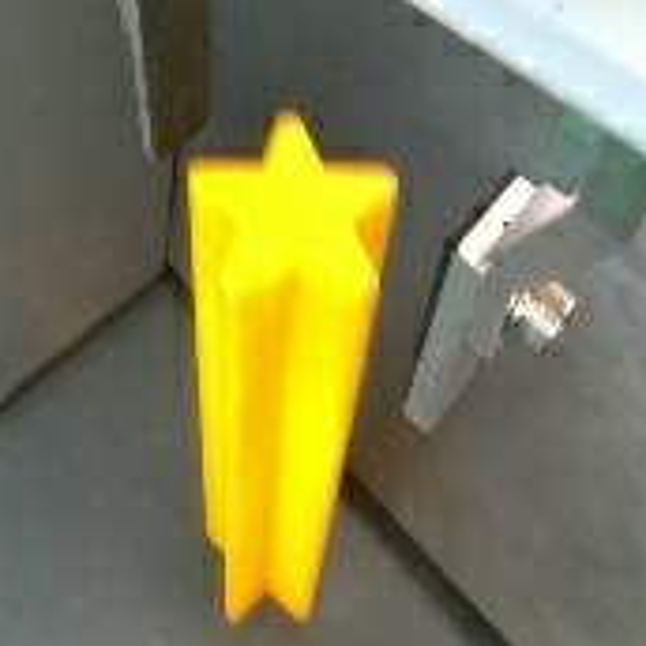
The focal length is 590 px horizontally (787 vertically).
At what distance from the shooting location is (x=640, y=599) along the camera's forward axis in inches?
8.94

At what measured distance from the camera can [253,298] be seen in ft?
0.441

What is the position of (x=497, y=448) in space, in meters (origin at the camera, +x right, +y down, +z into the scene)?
(0.071, 0.039, 0.250)

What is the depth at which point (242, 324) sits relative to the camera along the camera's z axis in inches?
5.35

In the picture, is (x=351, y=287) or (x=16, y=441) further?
(x=16, y=441)

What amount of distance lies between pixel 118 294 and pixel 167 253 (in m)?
0.035

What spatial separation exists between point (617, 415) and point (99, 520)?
0.217 meters

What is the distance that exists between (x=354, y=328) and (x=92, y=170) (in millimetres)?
213

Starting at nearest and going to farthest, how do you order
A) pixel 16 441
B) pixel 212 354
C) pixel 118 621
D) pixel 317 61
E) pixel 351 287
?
pixel 351 287, pixel 212 354, pixel 118 621, pixel 16 441, pixel 317 61

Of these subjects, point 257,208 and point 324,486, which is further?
point 324,486

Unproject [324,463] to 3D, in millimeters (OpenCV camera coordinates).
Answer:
(0, 32, 177)

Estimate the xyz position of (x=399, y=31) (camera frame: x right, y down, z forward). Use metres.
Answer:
(0.035, -0.101, 0.284)

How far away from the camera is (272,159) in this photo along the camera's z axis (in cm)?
15.5

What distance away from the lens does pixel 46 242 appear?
28.5cm

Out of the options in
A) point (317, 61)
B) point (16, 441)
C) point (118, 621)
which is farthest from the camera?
point (317, 61)

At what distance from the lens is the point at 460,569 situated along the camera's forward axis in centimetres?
25.0

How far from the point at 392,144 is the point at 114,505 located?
0.179 metres

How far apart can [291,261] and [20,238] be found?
199mm

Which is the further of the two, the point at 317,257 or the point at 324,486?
the point at 324,486

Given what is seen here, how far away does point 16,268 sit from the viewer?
0.903 ft

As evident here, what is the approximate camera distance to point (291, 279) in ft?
0.463

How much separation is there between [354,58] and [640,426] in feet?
0.566

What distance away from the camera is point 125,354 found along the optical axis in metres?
0.302
